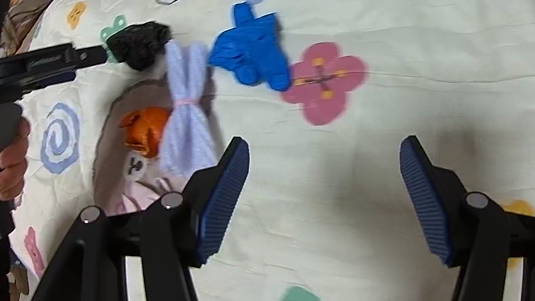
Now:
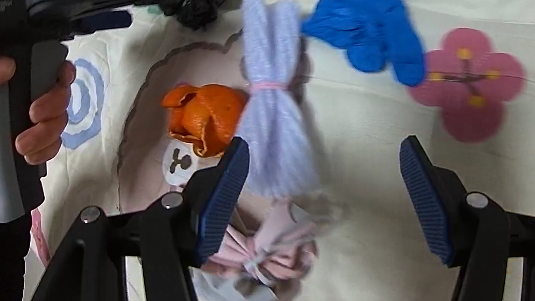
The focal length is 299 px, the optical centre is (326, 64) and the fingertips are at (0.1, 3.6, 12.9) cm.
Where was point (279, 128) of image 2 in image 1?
[191, 129]
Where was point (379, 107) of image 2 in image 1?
[260, 109]
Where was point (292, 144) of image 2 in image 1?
[200, 139]
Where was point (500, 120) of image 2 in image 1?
[345, 106]
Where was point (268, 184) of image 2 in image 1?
[185, 168]
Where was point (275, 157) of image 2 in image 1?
[189, 149]
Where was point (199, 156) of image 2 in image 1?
[146, 158]
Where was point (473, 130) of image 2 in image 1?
[323, 117]
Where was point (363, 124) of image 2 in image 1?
[250, 122]
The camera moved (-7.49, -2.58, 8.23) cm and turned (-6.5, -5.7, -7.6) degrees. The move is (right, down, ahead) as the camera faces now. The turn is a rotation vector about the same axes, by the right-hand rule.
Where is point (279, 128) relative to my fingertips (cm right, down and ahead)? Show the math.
Match in image 1: (191, 129)
Lens distortion: too large to triangulate
Depth ~ 18.8 cm
Right of the camera = (x - centre x) * depth / focal length = (279 - 326) * 18.8 / 299 = -3.0 cm
Down from the camera = (y - centre y) * depth / focal length = (128 - 64) * 18.8 / 299 = 4.0 cm
Offset = (right, down, depth) - fingertips = (-3.0, 4.0, 18.8) - (0.1, 3.6, 12.9) = (-3.1, 0.4, 5.9) cm
Would closing now pinch that exact spot? no
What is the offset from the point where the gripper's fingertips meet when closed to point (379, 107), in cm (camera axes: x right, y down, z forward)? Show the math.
Match in image 1: (260, 109)
Lens distortion: small
With the camera's turn undone = (260, 109) rotated by (6.5, 5.7, 7.6) degrees = (288, 67)
Shift in x = 288 - 379 = -91 px
Pixels from centre = 288 - 326 = -38 px
Depth = (focal length * move right - pixels from centre * move ahead) / shift = (299 * (-7.49) - (-38) * 8.23) / (-91) = (-2239.51 - (-312.74)) / (-91) = -1926.77 / (-91) = 21.2 cm
Right of the camera = (x - centre x) * depth / focal length = (379 - 326) * 21.2 / 299 = 3.8 cm
Down from the camera = (y - centre y) * depth / focal length = (107 - 64) * 21.2 / 299 = 3.0 cm
Offset = (right, down, depth) - fingertips = (3.8, 3.0, 21.2) - (0.1, 3.6, 12.9) = (3.7, -0.6, 8.3) cm
Would closing now pinch that exact spot? no
